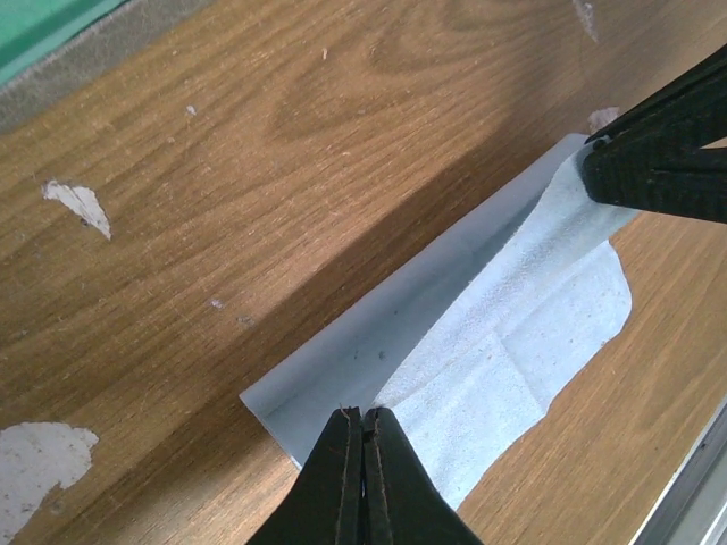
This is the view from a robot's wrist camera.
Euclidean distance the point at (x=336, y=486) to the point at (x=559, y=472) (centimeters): 12.8
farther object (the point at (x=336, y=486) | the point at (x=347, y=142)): point at (x=347, y=142)
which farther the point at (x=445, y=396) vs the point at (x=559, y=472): point at (x=559, y=472)
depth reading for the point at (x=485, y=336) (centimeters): 14.0
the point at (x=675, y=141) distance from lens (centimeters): 10.5
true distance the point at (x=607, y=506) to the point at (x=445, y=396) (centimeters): 9.2
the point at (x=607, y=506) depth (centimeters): 16.8
